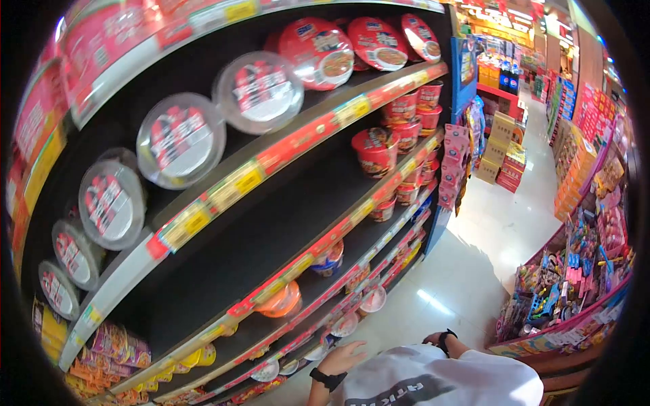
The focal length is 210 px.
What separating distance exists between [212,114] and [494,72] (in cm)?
225.5

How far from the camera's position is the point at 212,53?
413 mm

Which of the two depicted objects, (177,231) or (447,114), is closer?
(177,231)

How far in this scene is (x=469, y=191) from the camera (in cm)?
174.5

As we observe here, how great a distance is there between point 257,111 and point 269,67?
0.078 m

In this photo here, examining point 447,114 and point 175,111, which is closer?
point 175,111

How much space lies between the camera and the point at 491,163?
63.61 inches

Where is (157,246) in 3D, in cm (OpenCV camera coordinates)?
(-24.1, 6.9, 22.4)

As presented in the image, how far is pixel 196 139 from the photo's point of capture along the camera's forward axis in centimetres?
25.6

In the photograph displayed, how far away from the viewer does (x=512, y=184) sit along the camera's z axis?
1.483m

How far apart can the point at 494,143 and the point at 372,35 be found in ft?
6.079

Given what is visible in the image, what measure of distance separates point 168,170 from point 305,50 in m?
0.352

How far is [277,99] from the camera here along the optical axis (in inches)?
11.89

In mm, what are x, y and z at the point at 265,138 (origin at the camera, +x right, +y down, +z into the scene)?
(-85, -88, 284)

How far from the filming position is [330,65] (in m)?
0.398

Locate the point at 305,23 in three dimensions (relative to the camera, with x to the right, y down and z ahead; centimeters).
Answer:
(-4.1, -38.2, 33.1)

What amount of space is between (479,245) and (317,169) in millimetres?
1568

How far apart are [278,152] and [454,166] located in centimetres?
78.3

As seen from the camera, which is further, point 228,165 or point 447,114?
point 447,114

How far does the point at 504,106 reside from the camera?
138.8cm

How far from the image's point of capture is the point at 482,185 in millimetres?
1703
